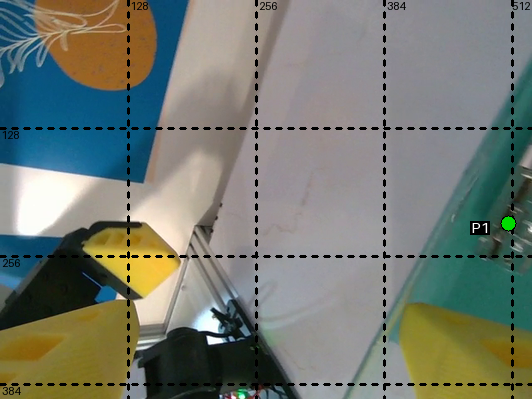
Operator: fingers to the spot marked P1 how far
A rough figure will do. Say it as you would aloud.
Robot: twenty-two centimetres
